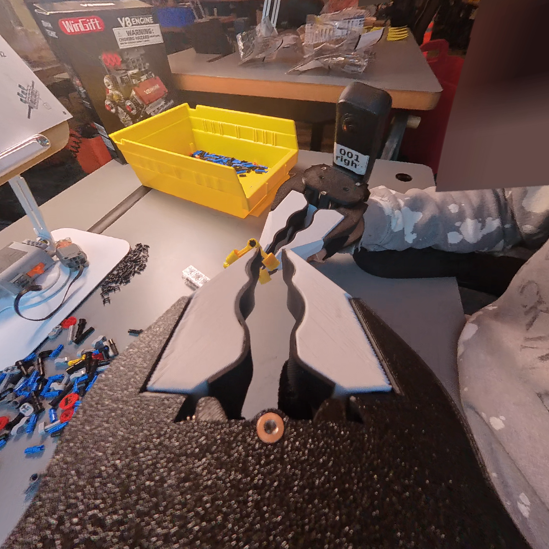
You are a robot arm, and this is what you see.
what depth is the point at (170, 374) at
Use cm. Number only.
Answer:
6.7
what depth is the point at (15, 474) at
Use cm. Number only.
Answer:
21.2
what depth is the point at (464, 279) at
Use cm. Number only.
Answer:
38.8
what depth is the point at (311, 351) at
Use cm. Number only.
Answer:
7.4
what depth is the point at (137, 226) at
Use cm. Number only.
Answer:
43.5
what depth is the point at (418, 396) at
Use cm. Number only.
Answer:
6.2
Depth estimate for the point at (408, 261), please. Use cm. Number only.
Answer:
34.7
